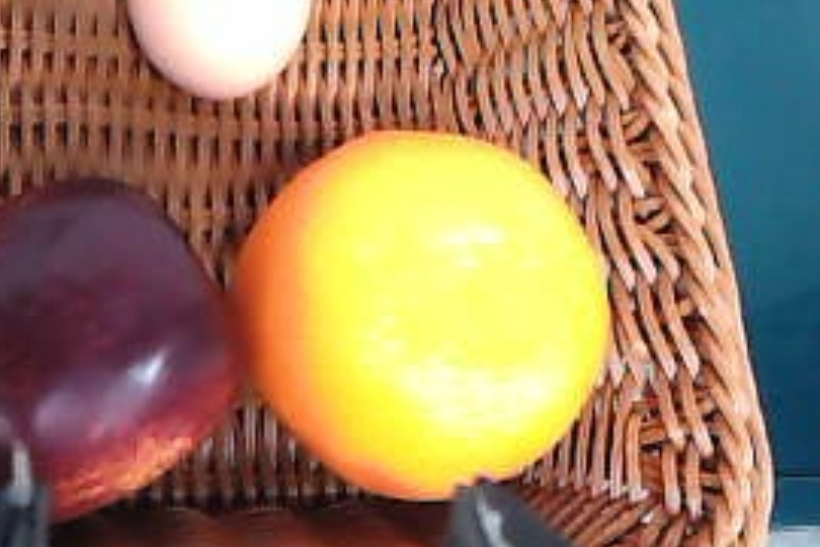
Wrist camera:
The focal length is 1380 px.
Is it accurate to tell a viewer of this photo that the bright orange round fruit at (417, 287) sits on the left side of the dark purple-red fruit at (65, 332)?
no
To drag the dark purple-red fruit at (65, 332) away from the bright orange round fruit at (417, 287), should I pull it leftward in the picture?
yes
